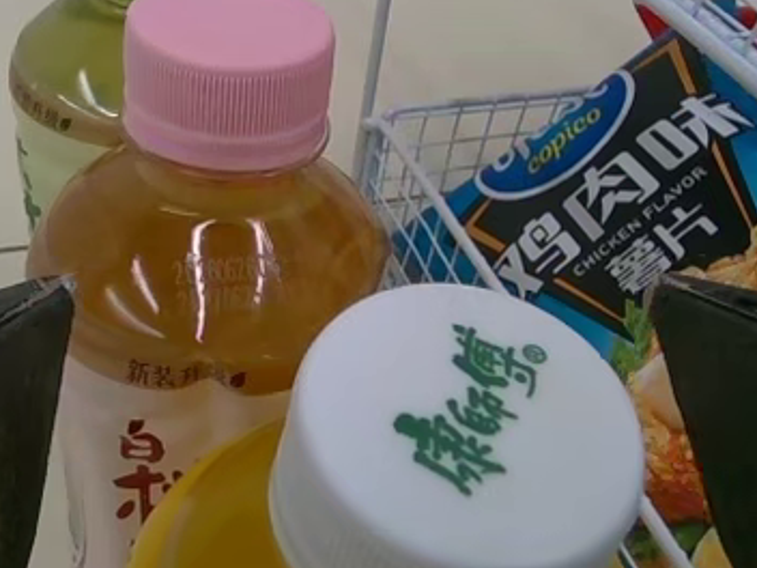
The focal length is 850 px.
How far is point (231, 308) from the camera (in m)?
0.125
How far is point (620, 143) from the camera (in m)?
0.220
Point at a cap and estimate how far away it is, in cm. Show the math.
Position in the image: (459, 467)
Edge pixels: (292, 398), (611, 557)
Apparent span = √((611 - 292)² + (557 - 398)²) = 356 px
Physical span ≈ 2.7 cm
Depth = focal length × physical span / apparent span = 850 × 2.7 / 356 = 6.4 cm
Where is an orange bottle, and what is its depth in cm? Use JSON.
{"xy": [211, 244], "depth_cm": 12.7}
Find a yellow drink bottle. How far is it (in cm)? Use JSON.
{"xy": [383, 566], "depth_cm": 6.2}
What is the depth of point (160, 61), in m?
0.112
